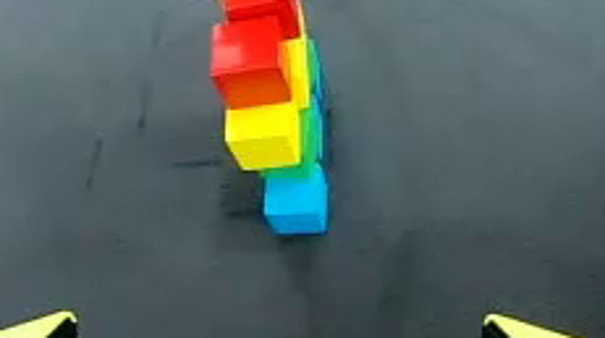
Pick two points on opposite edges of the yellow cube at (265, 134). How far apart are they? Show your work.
Actual size ~ 3.3 cm
Opposite edges: (226, 134), (299, 134)
Apparent size = 299 - 226 = 73 px
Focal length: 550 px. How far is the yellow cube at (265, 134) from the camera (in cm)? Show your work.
Depth = focal length * actual size / apparent size = 550 * 3.3 / 73 = 24.9 cm
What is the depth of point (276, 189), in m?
0.297
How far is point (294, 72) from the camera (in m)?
0.269
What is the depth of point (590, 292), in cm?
25.6
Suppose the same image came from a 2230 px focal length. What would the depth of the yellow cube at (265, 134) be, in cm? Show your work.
Depth = focal length * actual size / apparent size = 2230 * 3.3 / 73 = 100.8 cm
